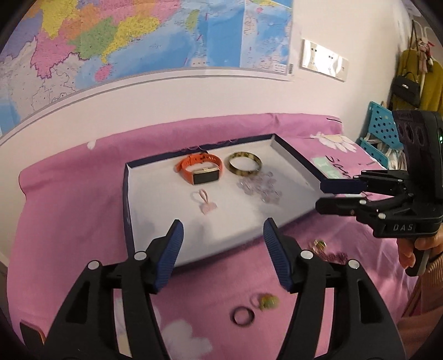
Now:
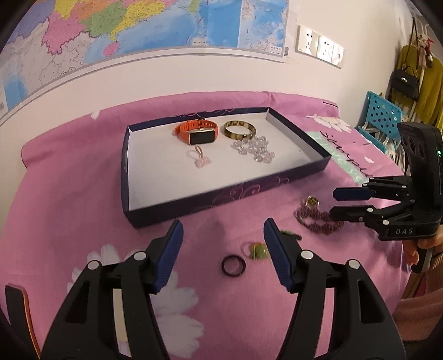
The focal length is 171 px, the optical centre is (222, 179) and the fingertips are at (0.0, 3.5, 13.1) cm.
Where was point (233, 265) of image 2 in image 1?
[243, 315]
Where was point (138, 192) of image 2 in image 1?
[143, 241]
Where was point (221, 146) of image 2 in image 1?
[226, 185]
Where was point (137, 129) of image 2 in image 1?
[137, 165]
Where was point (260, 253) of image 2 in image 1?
[268, 304]
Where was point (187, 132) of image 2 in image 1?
[190, 172]
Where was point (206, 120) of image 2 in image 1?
[209, 153]
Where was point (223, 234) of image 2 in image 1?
[232, 287]
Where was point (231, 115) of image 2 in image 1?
[235, 146]
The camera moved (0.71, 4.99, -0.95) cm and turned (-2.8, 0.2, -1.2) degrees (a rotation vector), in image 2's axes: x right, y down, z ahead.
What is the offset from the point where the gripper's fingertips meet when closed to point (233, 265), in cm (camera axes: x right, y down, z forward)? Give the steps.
In image 1: (243, 315)
Lens distortion: too large to triangulate
Estimated depth ≈ 14.4 cm
Right of the camera ≈ 1.0 cm
Down from the camera ≈ 8.0 cm
From the fingertips = (right, down, depth) − fingertips = (1.0, 8.0, 14.4) − (0.0, 3.5, 13.1) = (1.0, 4.5, 1.3) cm
Would the fingertips close on that exact spot? no
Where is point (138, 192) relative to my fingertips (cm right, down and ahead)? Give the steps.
In image 1: (143, 241)
Lens distortion: too large to triangulate
Estimated depth ≈ 19.1 cm
Right of the camera ≈ -10.3 cm
Down from the camera ≈ 1.7 cm
From the fingertips = (right, down, depth) − fingertips = (-10.3, 1.7, 19.1) − (0.0, 3.5, 13.1) = (-10.3, -1.8, 6.0) cm
Would the fingertips close on that exact spot? no
